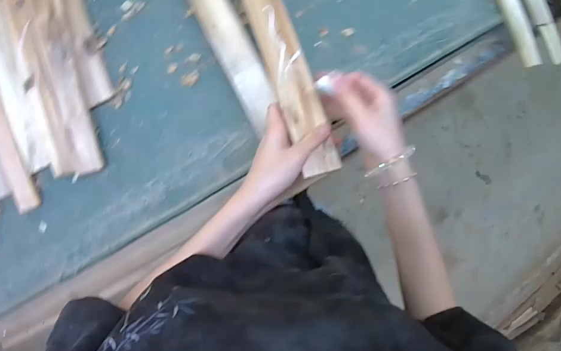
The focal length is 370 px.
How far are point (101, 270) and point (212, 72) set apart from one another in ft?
1.12

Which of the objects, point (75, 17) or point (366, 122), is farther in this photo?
point (75, 17)

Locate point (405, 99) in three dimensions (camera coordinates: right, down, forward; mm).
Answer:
(205, -121, 565)

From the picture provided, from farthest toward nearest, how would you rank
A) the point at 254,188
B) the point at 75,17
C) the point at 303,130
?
the point at 75,17 → the point at 303,130 → the point at 254,188

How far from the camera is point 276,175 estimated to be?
0.35 m

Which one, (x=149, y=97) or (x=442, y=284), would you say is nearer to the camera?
(x=442, y=284)

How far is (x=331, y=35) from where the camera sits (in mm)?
510

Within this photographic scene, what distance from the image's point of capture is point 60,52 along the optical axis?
0.44m

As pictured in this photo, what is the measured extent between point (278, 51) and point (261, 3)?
0.239ft

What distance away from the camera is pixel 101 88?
47.2 centimetres

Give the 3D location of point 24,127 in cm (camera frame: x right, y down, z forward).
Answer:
(-38.8, -7.1, 45.8)

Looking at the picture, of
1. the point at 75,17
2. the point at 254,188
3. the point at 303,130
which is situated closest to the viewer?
the point at 254,188

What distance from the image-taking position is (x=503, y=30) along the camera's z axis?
0.56 m

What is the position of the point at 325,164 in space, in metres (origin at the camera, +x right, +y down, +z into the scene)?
(0.047, -0.012, 0.385)

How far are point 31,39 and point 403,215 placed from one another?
1.848 ft

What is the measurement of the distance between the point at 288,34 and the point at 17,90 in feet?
1.36

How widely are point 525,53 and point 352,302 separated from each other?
1.797ft

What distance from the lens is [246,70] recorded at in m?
0.47

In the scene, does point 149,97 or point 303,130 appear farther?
point 149,97

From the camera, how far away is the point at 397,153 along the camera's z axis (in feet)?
1.12

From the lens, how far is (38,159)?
473 millimetres

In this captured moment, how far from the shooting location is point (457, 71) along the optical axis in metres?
0.57

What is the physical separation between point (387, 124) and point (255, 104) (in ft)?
0.61
